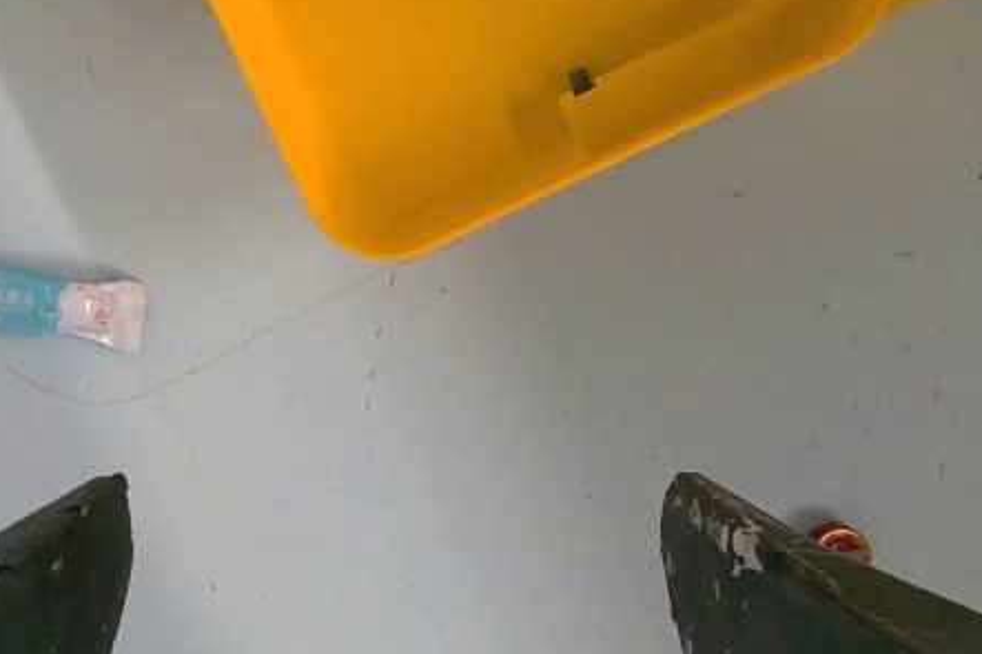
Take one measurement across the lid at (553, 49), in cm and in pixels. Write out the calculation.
Physical size ≈ 15.6 cm
Opposite edges: (236, 49), (845, 49)
Apparent size = 845 − 236 = 609 px
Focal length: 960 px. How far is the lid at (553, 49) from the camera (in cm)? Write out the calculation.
Distance from the camera = focal length × physical size / apparent size = 960 × 15.6 / 609 = 24.6 cm
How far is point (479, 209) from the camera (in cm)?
25.8
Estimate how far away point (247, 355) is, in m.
0.341
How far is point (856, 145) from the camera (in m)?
0.351
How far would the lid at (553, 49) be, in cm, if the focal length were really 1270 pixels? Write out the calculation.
Distance from the camera = focal length × physical size / apparent size = 1270 × 15.6 / 609 = 32.5 cm
